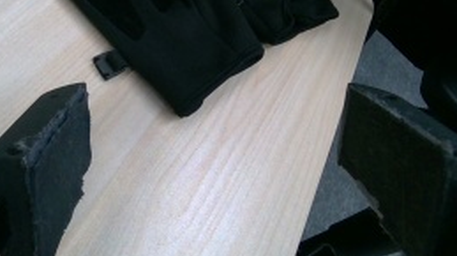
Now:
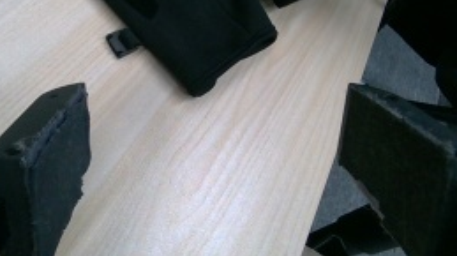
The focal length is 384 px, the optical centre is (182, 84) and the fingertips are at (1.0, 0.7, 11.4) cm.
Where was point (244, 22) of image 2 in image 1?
[230, 40]
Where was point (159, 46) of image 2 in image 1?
[146, 67]
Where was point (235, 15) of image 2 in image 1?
[221, 33]
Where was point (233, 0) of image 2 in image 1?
[219, 19]
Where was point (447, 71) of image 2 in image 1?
[431, 82]
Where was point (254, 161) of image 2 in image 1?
[242, 180]
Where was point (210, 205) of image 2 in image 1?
[198, 226]
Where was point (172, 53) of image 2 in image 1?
[159, 74]
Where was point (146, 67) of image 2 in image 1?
[133, 88]
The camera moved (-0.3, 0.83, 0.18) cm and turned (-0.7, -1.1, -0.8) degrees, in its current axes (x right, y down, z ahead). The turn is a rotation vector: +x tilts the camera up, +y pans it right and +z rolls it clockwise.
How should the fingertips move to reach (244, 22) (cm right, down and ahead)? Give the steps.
Same point in image 1: (230, 40)
Lens distortion: small
Corrected for the turn = (230, 40) rotated by (0.7, 1.1, 0.8) degrees = (238, 36)
Disparity in y = 36 - 22 = 14 px
Pixels from centre = 36 - 84 = -48 px
Depth = (focal length * move down - pixels from centre * move ahead) / disparity = (384 * 0.83 - (-48) * 0.18) / 14 = (318.72 - (-8.64)) / 14 = 327.36 / 14 = 23.4 cm
Right of the camera = (x - centre x) * depth / focal length = (244 - 182) * 23.4 / 384 = 3.8 cm
Down from the camera = (y - centre y) * depth / focal length = (22 - 84) * 23.4 / 384 = -3.8 cm
From the fingertips = (right, down, depth) - fingertips = (3.8, -3.8, 23.4) - (1.0, 0.7, 11.4) = (2.8, -4.5, 12.0) cm
Between the fingers? no
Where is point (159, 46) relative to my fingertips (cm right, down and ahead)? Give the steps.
Same point in image 1: (146, 67)
Lens distortion: small
Corrected for the turn = (146, 67) rotated by (0.7, 1.1, 0.8) degrees = (154, 62)
Disparity in y = 62 - 46 = 16 px
Pixels from centre = 62 - 84 = -22 px
Depth = (focal length * move down - pixels from centre * move ahead) / disparity = (384 * 0.83 - (-22) * 0.18) / 16 = (318.72 - (-3.96)) / 16 = 322.68 / 16 = 20.2 cm
Right of the camera = (x - centre x) * depth / focal length = (159 - 182) * 20.2 / 384 = -1.2 cm
Down from the camera = (y - centre y) * depth / focal length = (46 - 84) * 20.2 / 384 = -2.0 cm
From the fingertips = (right, down, depth) - fingertips = (-1.2, -2.0, 20.2) - (1.0, 0.7, 11.4) = (-2.2, -2.7, 8.8) cm
Between the fingers? no
